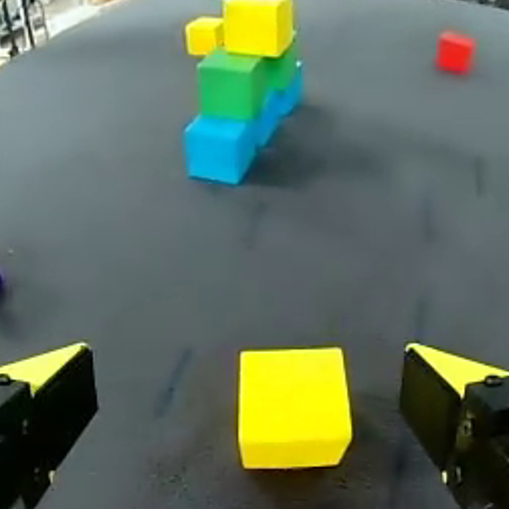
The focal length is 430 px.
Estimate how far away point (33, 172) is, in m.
0.245
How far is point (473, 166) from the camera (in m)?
0.241
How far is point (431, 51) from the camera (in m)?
0.401
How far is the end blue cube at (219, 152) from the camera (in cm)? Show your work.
Physical size ≈ 3.3 cm
Endpoints: (216, 181), (223, 121)
Apparent size = √((223 - 216)² + (181 - 121)²) = 60 px
Distance = focal length · physical size / apparent size = 430 · 3.3 / 60 = 23.6 cm
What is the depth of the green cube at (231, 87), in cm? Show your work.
Physical size ≈ 3.3 cm
Endpoints: (228, 117), (236, 55)
Apparent size = √((236 - 228)² + (117 - 55)²) = 63 px
Distance = focal length · physical size / apparent size = 430 · 3.3 / 63 = 22.5 cm
